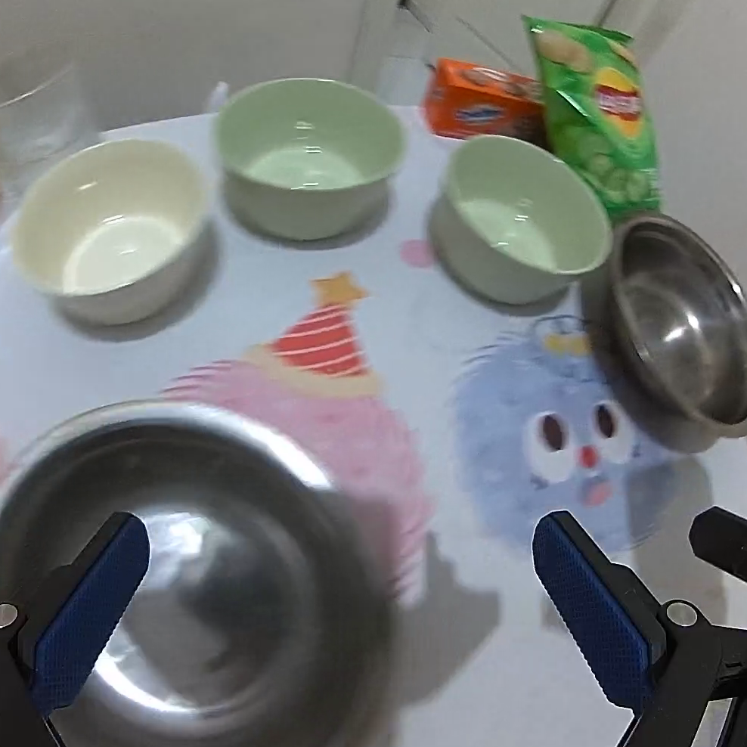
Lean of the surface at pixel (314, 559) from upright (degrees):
23
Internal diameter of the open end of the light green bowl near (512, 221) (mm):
110
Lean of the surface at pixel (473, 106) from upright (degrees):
1
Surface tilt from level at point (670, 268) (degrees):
51
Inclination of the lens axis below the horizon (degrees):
64
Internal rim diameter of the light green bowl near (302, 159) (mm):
109
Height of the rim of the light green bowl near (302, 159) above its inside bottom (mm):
59
